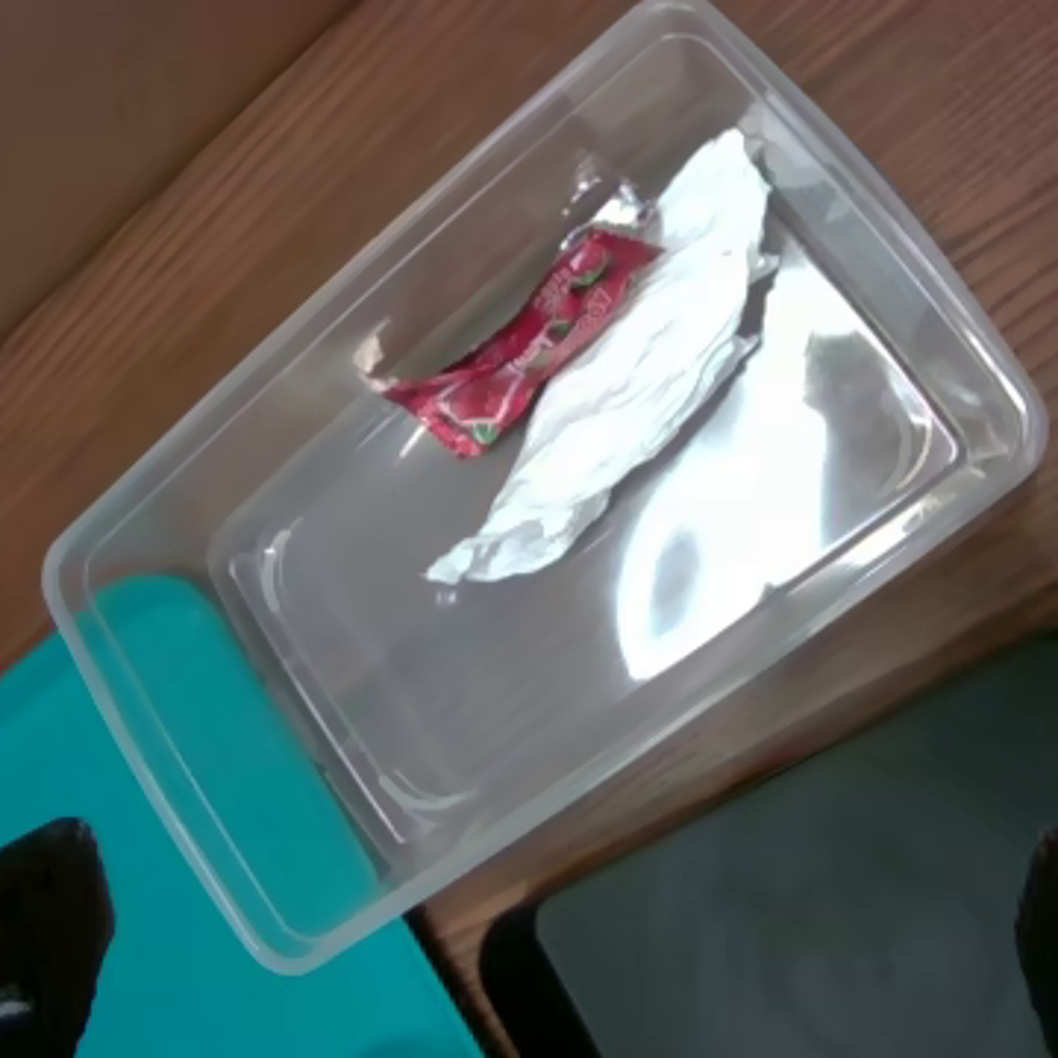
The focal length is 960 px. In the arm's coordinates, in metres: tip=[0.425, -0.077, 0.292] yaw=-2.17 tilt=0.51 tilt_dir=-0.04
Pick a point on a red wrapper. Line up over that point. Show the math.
Red wrapper: pixel (506, 351)
Where the gripper would land: (771, 610)
Offset right in the image ≈ -0.102 m
Offset up in the image ≈ 0.103 m
Image right, in the arm's axes = (cos(yaw), sin(yaw)) = (cos(-2.17), sin(-2.17)) = (-0.564, -0.826)
Image up, in the arm's axes = (-sin(yaw), cos(yaw)) = (0.826, -0.564)
Move = offset right × image right + offset up × image up = -0.102 × (-0.564, -0.826) + 0.103 × (0.826, -0.564) = (0.143, 0.026) m
Goal = tip + move = (0.425, -0.077) + (0.143, 0.026) = (0.568, -0.051) m
Distance to move = √(0.143² + 0.026²) = 0.145 m
Already lined up (within 0.02 m)? 0.145 ≥ 0.02, so no
